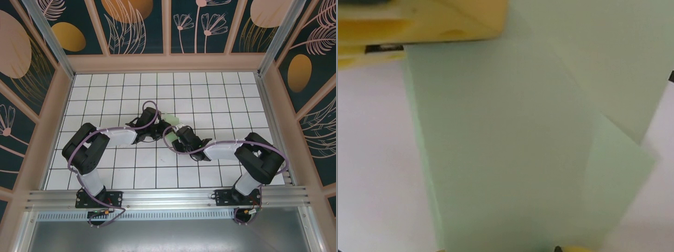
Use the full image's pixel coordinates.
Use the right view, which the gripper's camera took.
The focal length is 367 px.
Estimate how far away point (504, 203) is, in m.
0.108
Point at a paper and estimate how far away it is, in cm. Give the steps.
Pixel: (503, 185)
Endpoints: (433, 205), (646, 154)
Span in pixels = sqrt((646 - 433)**2 + (205 - 154)**2) = 219 px
Actual span ~ 6.7 cm
Depth = focal length * actual span / span in pixels = 367 * 6.7 / 219 = 11.2 cm
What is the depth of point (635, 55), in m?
0.119
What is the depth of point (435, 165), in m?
0.114
